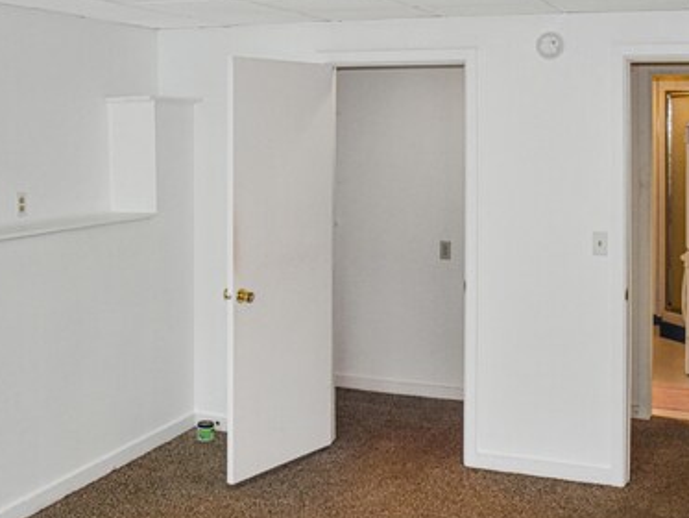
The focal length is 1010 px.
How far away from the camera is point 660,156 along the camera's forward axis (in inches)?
339

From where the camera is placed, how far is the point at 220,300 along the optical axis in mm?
5426

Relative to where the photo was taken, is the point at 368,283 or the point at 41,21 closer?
the point at 41,21

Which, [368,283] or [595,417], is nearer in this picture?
[595,417]

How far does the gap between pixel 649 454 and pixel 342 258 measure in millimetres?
2389

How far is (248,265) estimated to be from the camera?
4560 millimetres

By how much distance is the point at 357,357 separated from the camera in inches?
260

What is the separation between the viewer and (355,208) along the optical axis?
655 cm

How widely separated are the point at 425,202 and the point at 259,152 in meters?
1.99

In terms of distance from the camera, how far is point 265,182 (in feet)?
15.2

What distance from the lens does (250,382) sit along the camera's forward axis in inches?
180

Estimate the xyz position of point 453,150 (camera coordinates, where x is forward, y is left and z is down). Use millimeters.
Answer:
(6218, -666, -659)

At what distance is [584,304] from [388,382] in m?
2.13

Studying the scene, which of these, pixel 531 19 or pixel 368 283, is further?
pixel 368 283

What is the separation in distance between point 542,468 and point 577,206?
124cm

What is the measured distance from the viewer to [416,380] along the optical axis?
643 centimetres

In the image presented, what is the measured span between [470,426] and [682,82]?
4.75 m

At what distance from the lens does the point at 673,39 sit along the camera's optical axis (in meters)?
4.44

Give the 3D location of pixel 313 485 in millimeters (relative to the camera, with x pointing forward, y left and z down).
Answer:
(4577, 144, 1038)

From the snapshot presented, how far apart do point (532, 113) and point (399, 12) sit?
2.51 ft

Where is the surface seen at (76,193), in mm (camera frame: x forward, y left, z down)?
(4723, 1255, -306)
